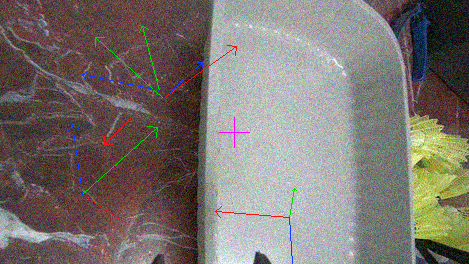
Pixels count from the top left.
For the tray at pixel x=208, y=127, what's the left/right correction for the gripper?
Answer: Approximately 1 mm left.
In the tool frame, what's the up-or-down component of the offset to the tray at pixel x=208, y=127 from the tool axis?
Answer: Shift 43 mm up to line up.
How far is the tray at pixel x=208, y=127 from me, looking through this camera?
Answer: It's roughly 127 mm from the lens.
